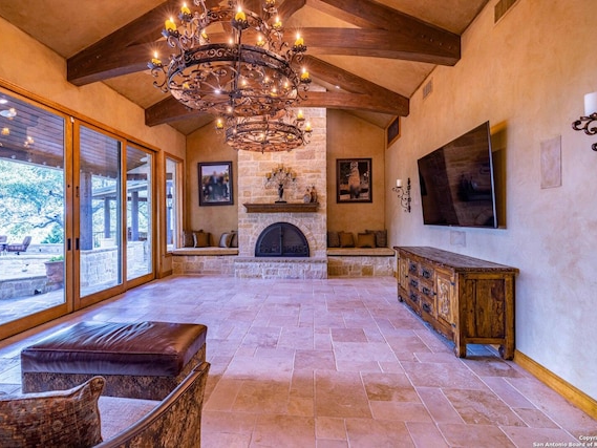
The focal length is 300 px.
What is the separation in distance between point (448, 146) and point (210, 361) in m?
3.33

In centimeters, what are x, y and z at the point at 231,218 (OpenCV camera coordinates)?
(-179, -14, 788)

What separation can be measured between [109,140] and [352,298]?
4746 millimetres

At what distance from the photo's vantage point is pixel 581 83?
205 cm

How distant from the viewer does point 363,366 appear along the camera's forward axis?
261 centimetres

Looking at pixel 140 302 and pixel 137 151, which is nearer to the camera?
pixel 140 302

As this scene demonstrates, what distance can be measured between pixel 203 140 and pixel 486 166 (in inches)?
267

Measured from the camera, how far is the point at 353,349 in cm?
294

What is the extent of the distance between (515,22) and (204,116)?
21.0 feet

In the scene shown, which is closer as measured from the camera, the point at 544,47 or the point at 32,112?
the point at 544,47

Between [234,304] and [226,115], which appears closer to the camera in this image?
[226,115]

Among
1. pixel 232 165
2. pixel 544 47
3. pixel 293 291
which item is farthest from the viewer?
pixel 232 165

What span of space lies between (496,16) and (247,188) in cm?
499

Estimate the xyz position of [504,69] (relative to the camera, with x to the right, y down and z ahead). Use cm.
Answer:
(189, -142, 284)

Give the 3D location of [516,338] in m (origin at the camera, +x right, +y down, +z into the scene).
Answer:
(1.93, 1.02, 2.74)

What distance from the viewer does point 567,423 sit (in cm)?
192

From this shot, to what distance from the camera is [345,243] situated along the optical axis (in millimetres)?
7578

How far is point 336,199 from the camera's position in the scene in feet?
25.8

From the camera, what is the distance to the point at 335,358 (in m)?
2.76

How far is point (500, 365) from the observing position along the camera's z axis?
266 centimetres

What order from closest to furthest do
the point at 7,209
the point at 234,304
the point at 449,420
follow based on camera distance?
the point at 449,420, the point at 7,209, the point at 234,304

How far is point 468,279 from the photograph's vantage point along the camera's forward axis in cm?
272

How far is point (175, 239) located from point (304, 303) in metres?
4.43
